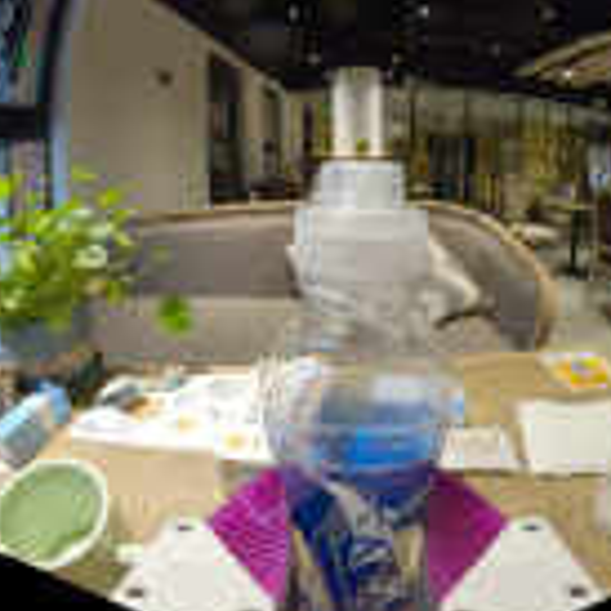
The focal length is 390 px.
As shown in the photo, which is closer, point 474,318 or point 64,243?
point 64,243

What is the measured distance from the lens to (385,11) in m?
3.346

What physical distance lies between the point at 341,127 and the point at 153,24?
10.129ft

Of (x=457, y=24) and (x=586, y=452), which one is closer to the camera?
(x=586, y=452)

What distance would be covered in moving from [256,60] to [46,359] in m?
4.924

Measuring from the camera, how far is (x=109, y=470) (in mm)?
316

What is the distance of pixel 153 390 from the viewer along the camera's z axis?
0.456 metres

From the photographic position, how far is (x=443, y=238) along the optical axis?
1261 millimetres

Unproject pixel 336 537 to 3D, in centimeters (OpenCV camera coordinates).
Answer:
(0.7, 6.9, 10.2)

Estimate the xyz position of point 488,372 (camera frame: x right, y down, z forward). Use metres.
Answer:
(0.228, 0.084, 0.446)

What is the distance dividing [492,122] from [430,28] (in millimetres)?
2117

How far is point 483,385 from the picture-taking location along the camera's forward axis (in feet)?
1.371

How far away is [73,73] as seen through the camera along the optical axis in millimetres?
1398

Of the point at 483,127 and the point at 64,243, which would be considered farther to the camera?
the point at 483,127

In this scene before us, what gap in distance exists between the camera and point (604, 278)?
3.211 metres

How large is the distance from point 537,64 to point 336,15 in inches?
115.60

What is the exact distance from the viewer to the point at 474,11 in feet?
9.698
